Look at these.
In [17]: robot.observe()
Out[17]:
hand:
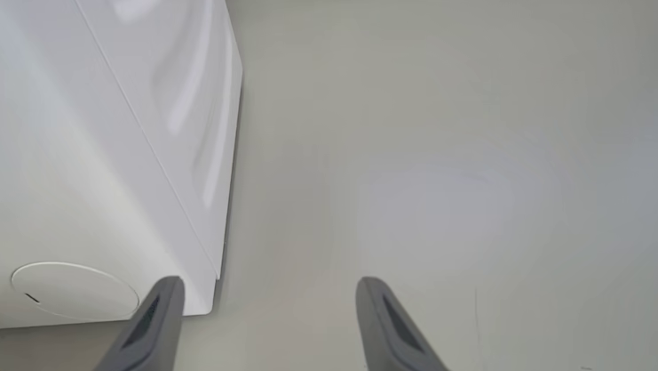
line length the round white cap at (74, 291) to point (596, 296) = 418 mm
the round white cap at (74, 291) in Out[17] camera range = 329 mm
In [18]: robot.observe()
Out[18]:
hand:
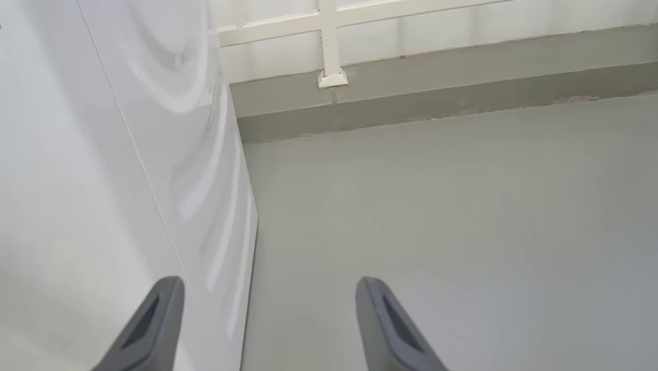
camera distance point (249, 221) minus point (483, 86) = -304 mm
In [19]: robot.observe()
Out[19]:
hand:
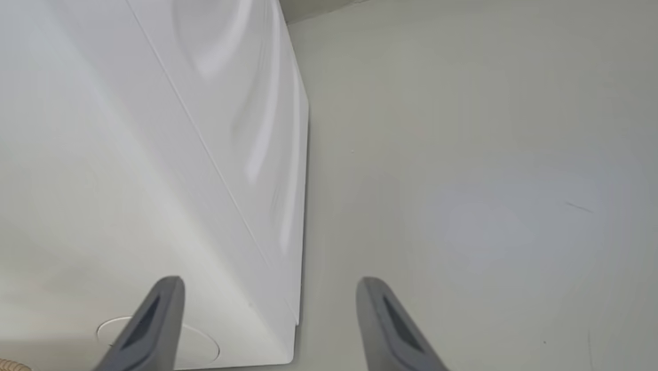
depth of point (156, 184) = 206 mm
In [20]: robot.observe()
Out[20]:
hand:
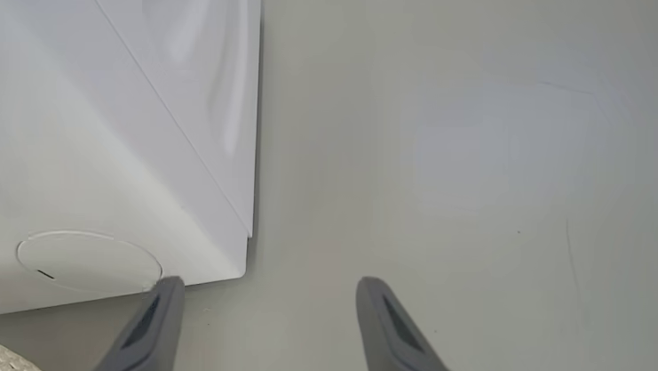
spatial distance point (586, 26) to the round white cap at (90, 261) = 455 mm
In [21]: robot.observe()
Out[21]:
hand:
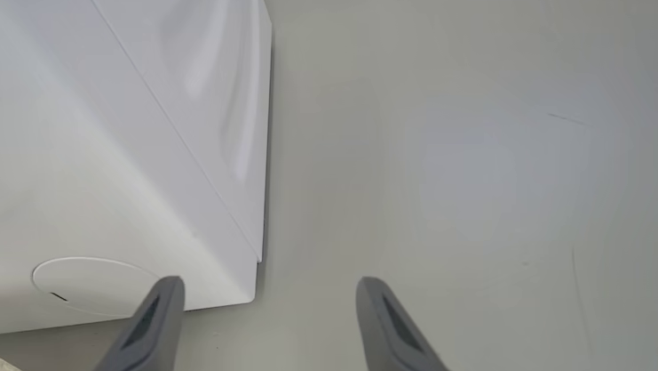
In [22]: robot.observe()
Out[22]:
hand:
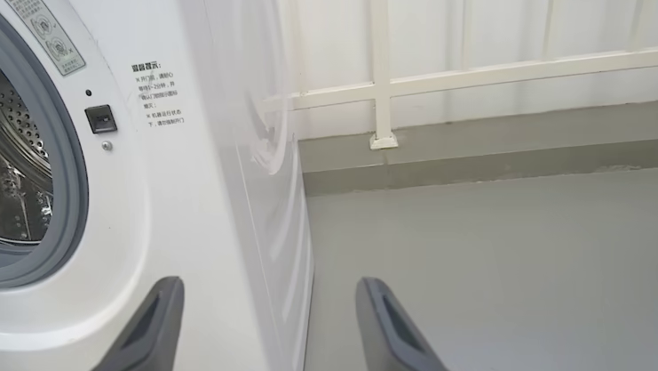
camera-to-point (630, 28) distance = 1061 mm
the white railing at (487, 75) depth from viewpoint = 1080 mm
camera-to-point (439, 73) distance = 1089 mm
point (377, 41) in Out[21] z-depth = 533 mm
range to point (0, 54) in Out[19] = 153 mm
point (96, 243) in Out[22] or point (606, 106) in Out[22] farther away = point (606, 106) in Out[22]
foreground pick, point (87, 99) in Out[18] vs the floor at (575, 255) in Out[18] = point (87, 99) in Out[18]
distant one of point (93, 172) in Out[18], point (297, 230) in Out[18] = point (297, 230) in Out[18]
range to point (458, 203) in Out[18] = 758 mm
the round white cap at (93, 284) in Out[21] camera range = 295 mm
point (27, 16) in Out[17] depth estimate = 175 mm
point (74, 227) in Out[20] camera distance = 255 mm
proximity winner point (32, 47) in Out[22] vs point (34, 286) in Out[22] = point (32, 47) in Out[22]
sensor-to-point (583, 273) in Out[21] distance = 313 mm
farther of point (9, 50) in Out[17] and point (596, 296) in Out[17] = point (596, 296) in Out[17]
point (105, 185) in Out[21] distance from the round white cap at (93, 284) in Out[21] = 128 mm
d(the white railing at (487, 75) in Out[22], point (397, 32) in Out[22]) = 227 mm
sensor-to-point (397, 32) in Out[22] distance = 1060 mm
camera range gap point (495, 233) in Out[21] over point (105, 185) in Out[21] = 138 mm
